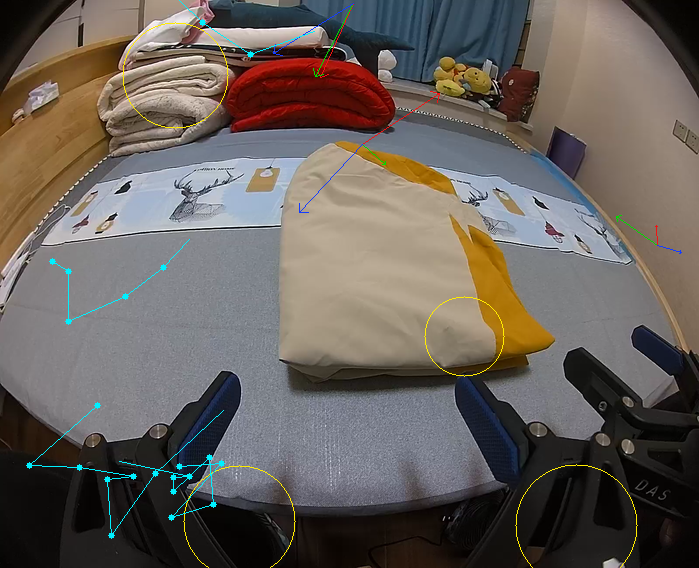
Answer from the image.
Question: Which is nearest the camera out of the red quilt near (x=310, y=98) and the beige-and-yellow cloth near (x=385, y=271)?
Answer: the beige-and-yellow cloth

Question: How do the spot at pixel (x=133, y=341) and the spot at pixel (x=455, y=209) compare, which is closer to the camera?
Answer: the spot at pixel (x=133, y=341)

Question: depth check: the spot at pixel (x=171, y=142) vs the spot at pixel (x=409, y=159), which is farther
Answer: the spot at pixel (x=171, y=142)

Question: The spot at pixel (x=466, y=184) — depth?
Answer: 60.6 centimeters

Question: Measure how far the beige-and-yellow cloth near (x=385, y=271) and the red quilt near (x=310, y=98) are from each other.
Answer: 75.7 centimeters

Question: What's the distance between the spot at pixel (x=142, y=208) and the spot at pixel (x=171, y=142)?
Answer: 44.2 centimeters

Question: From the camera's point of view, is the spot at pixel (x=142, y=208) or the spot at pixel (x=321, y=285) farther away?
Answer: the spot at pixel (x=142, y=208)

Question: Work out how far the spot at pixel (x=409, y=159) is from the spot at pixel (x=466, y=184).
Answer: 29.8 centimeters

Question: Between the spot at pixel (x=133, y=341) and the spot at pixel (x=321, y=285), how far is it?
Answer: 26.0 centimeters

